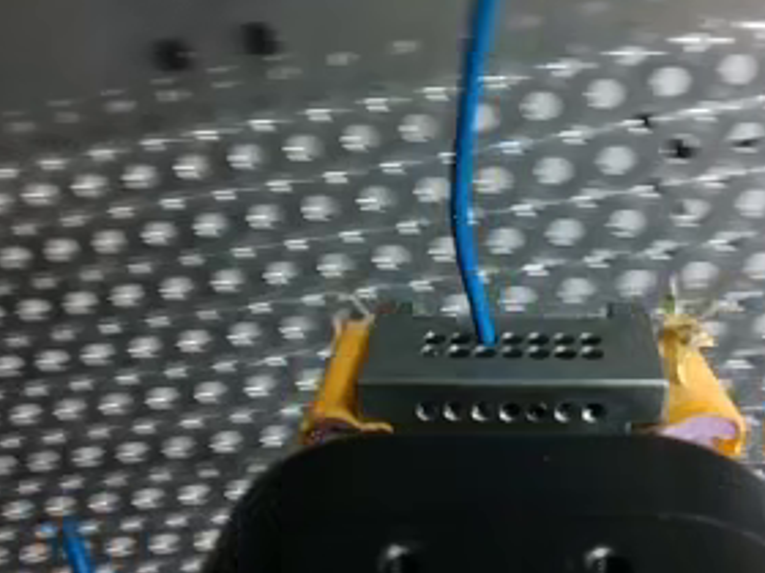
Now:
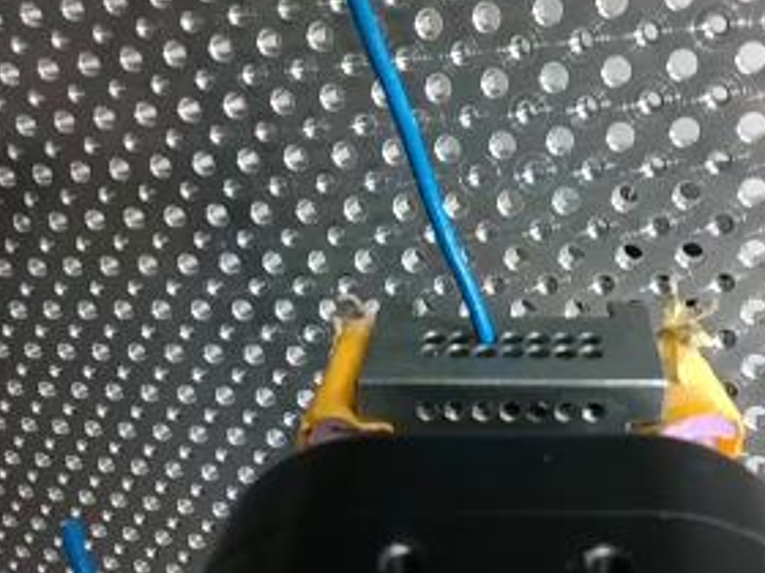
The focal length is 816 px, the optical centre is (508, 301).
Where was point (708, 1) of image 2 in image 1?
[165, 501]
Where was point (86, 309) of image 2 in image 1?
out of view
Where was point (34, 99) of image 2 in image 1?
out of view
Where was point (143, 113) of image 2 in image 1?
out of view
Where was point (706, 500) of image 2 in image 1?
on the gripper
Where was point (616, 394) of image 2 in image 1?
moved
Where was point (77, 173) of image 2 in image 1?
out of view
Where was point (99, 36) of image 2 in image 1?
out of view
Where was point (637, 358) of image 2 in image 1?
on the gripper
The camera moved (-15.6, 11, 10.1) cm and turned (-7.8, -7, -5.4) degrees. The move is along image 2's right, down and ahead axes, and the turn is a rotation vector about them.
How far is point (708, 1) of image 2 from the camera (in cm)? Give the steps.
Same point in image 1: (165, 501)
Lens distortion: small
With the camera's turn undone = (165, 501) rotated by (7.8, 7, 5.4) degrees = (272, 354)
Shift in x = 272 − 708 = -436 px
Pixels from centre = 272 − 508 = -236 px
Depth = (focal length × move right − pixels from centre × move ahead) ÷ shift = (816 × (-15.6) − (-236) × 10.1) ÷ (-436) = (-12729.6 − (-2383.6)) ÷ (-436) = -10346 ÷ (-436) = 23.7 cm
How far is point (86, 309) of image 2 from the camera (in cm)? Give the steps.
Same point in image 1: out of view, so can't triangulate
Estimated depth ≈ 36.3 cm
